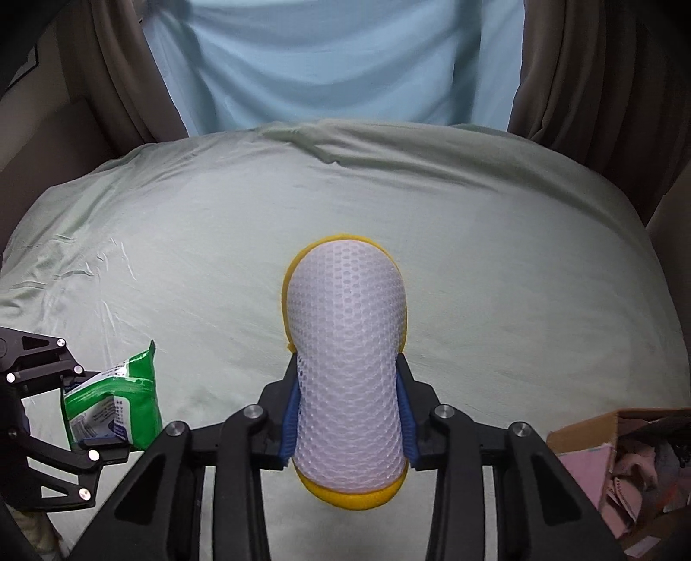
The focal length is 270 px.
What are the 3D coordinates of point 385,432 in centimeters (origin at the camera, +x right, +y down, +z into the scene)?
(1.3, 4.6, 7.8)

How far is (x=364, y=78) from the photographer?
58.8cm

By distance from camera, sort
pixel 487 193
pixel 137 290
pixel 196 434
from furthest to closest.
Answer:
pixel 487 193 > pixel 137 290 > pixel 196 434

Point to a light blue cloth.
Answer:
(337, 61)

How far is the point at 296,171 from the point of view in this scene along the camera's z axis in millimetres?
423

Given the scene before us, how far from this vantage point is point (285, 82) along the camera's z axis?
634mm

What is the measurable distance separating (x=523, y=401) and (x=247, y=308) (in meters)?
0.305

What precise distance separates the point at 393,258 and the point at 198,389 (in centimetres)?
26.0

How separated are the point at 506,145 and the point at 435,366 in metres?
0.442

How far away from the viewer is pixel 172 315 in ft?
0.916

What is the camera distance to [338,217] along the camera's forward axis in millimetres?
347

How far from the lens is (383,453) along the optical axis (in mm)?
74

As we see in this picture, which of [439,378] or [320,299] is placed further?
[439,378]

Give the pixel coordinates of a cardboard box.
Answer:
(622, 458)

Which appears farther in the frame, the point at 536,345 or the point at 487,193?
the point at 487,193

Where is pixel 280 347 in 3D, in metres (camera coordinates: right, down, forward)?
(-0.064, 0.053, 0.252)

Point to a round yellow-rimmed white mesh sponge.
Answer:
[348, 367]

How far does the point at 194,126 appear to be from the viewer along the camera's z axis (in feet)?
2.673

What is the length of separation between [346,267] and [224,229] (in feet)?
1.035

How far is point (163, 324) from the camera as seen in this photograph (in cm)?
27.2
